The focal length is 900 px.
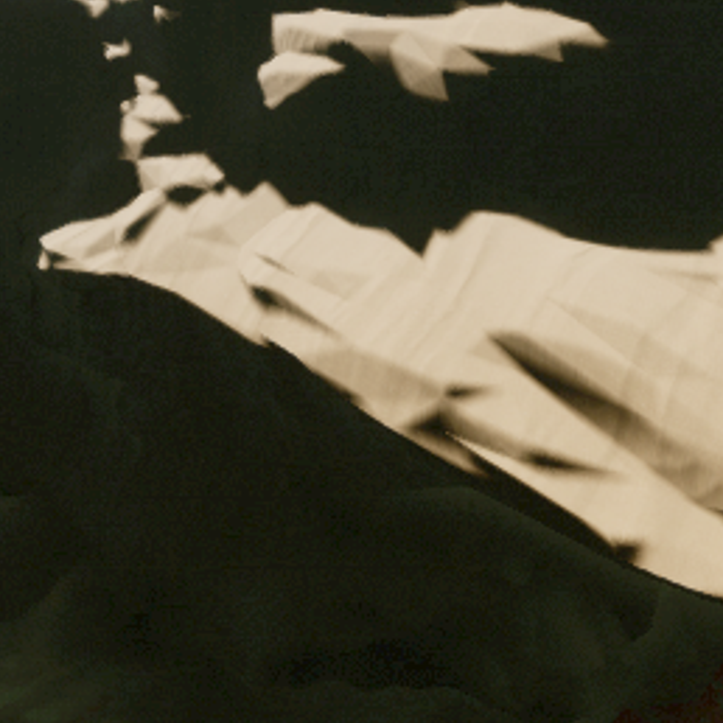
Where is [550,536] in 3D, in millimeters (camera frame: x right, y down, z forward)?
(3362, 3142, 16154)

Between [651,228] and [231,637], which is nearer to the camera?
[651,228]

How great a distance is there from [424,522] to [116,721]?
6214mm

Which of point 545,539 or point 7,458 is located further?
point 7,458

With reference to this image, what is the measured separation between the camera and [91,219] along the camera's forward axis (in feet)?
53.4

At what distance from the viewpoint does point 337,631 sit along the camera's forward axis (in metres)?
14.6

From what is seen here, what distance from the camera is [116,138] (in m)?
17.1

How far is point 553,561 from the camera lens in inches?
651

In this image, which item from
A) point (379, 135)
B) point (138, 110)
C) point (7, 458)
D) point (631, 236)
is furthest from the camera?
point (7, 458)

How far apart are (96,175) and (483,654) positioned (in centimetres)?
1117

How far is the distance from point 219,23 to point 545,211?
7.87 metres

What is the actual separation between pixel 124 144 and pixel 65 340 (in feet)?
12.9

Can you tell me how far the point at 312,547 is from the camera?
1541 cm

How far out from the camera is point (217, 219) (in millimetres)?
14953

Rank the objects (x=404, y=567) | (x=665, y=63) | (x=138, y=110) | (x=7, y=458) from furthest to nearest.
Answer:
(x=7, y=458) → (x=138, y=110) → (x=404, y=567) → (x=665, y=63)

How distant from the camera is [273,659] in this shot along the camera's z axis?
14.3 metres

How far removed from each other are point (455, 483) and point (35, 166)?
1176 centimetres

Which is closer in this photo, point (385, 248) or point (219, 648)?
point (385, 248)

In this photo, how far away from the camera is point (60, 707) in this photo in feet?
48.5

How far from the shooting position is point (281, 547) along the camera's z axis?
15.6 m

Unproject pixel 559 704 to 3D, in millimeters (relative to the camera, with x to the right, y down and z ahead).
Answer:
(3034, 5312, 13946)

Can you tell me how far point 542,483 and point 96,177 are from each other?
11397 mm

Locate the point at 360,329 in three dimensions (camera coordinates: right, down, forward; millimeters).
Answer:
(-33, -413, 11655)
